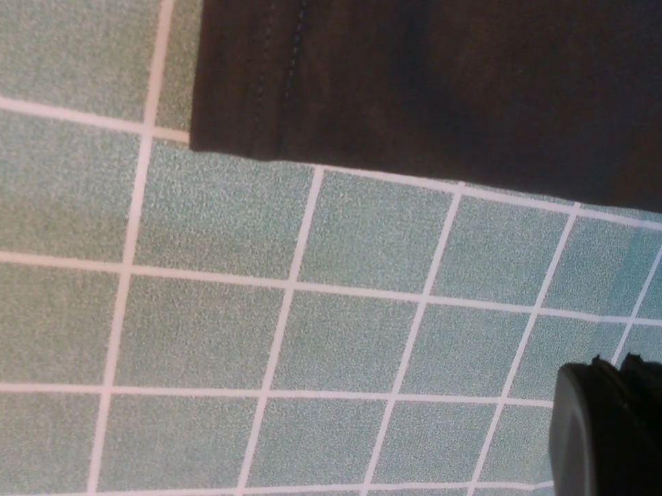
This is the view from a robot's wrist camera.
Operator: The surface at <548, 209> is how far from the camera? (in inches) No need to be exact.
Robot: Its depth is about 8 inches.
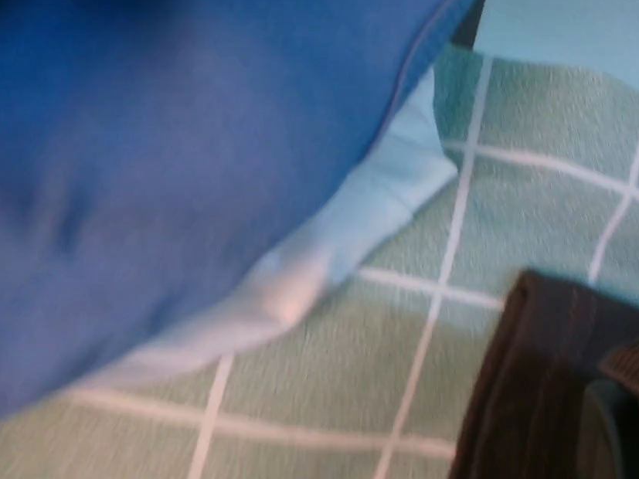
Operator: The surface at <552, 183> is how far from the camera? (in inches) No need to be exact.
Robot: Its depth is about 7 inches.
